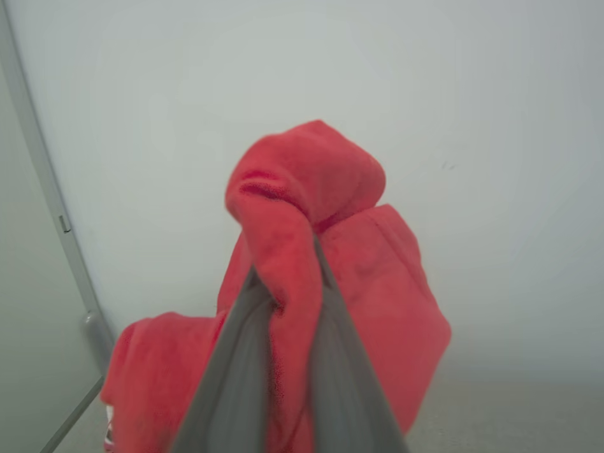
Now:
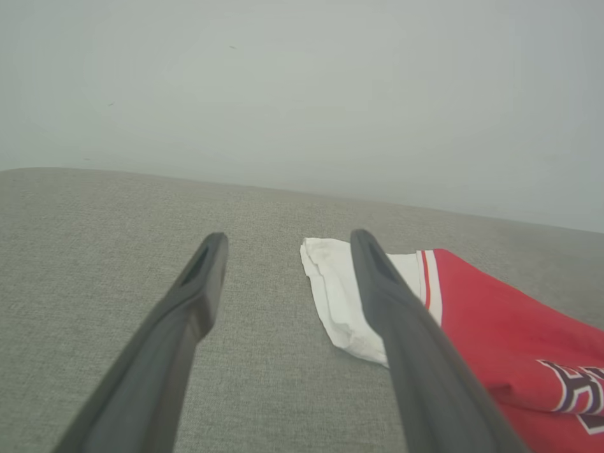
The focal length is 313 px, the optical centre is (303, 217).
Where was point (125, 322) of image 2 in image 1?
out of view
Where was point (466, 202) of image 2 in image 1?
out of view
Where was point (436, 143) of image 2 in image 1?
[600, 305]
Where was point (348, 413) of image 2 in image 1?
out of view
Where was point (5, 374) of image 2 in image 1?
out of view
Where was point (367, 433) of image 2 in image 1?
out of view
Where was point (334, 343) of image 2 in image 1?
out of view
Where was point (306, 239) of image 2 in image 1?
out of view
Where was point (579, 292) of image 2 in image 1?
out of view
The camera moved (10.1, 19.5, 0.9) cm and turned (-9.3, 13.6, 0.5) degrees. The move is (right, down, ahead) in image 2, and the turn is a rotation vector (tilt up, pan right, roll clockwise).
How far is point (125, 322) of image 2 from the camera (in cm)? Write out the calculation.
Match in image 1: out of view, so can't triangulate
Depth by eye ≈ 21.9 cm
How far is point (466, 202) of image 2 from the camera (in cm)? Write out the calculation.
Match in image 1: out of view, so can't triangulate
Depth by eye ≈ 67.1 cm
